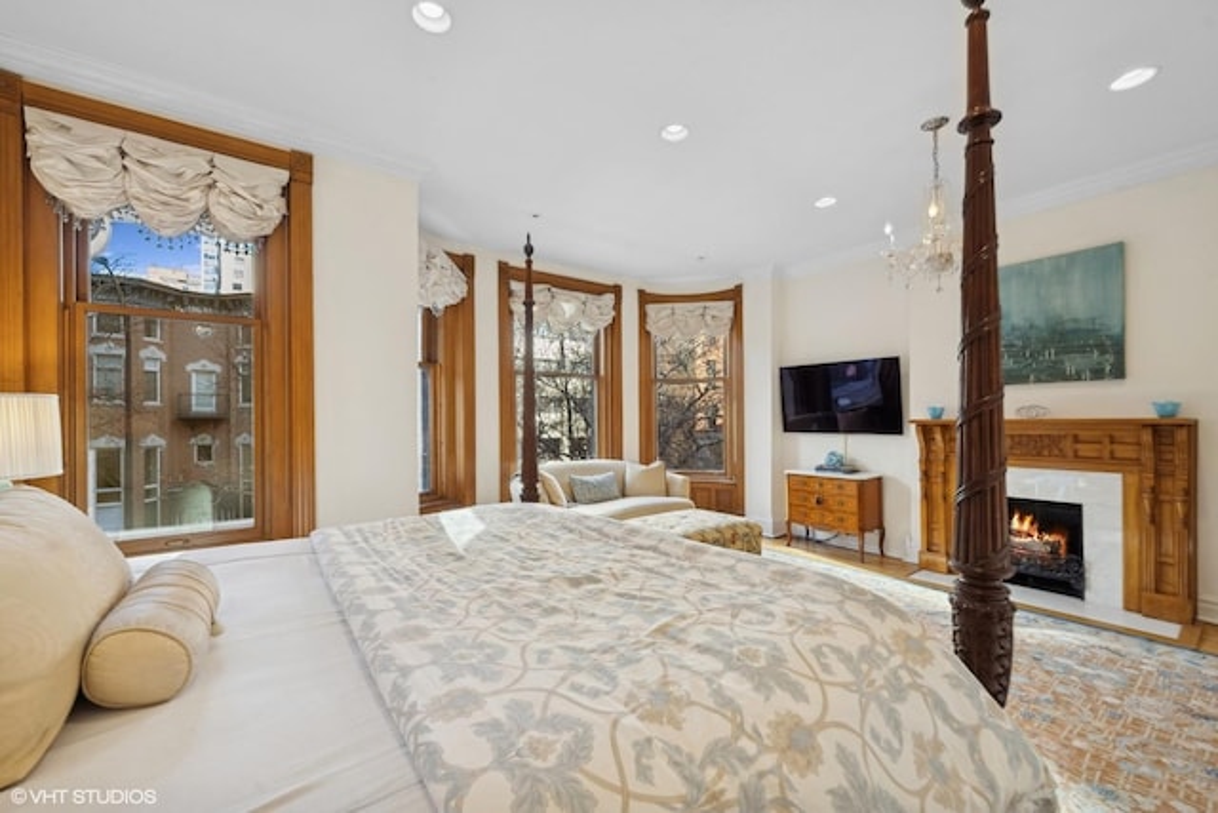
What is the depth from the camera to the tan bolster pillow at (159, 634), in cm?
83.0
